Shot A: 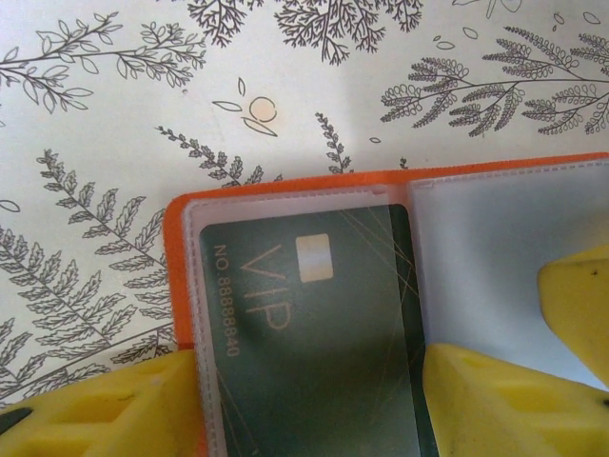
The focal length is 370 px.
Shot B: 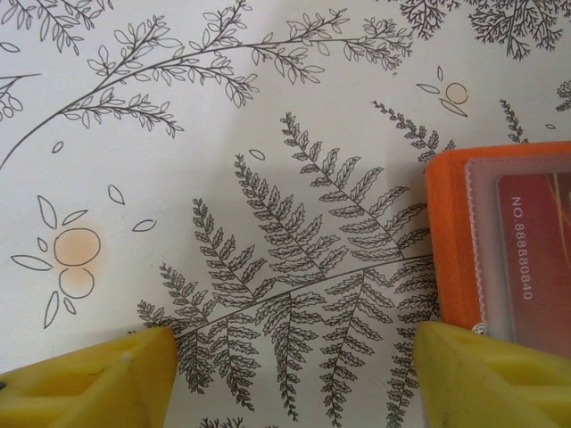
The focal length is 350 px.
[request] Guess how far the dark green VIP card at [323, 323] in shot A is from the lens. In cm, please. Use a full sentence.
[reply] The range from the camera to the dark green VIP card at [323, 323] in shot A is 8.9 cm.
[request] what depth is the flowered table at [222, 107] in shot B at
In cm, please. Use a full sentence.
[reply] As far as I can tell, the flowered table at [222, 107] in shot B is 10.6 cm from the camera.
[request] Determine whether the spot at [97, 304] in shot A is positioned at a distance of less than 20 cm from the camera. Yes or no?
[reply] yes
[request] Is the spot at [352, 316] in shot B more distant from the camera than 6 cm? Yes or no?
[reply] yes
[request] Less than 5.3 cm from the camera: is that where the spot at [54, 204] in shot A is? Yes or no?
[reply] no
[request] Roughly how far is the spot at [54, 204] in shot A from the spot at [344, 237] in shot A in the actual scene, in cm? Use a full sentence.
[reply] From the spot at [54, 204] in shot A to the spot at [344, 237] in shot A it is 7.3 cm.
